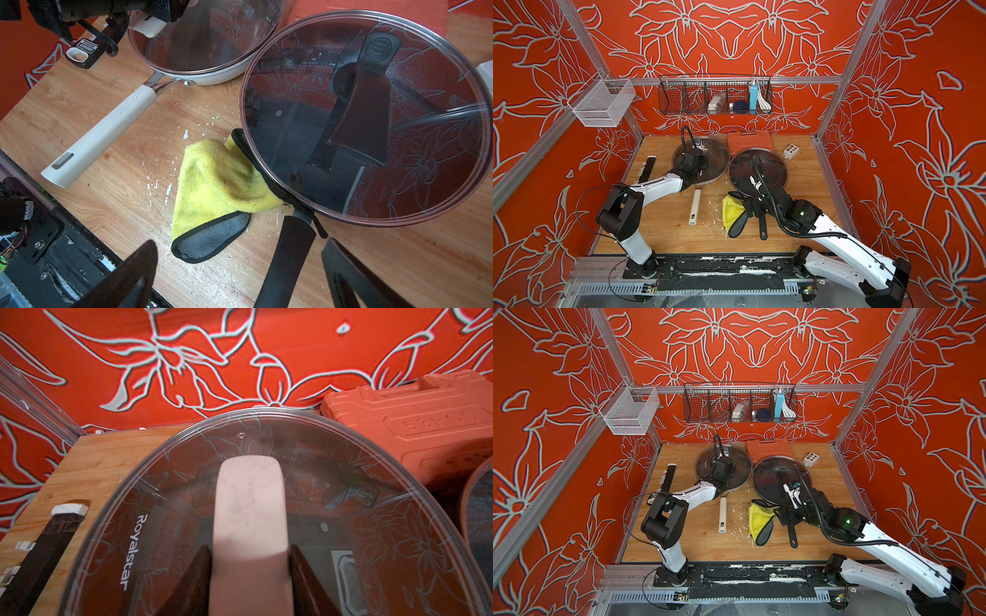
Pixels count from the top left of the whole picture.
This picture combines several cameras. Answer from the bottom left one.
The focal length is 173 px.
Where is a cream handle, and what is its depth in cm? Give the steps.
Pixel: (251, 499)
Edge pixels: (213, 535), (287, 535)
Size in the image = 287 - 213 = 74 px
True size ~ 3.8 cm
Depth = focal length * true size / size in the image = 173 * 3.8 / 74 = 8.9 cm
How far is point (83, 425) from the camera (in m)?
0.431
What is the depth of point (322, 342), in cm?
30.7
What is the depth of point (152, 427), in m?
0.433
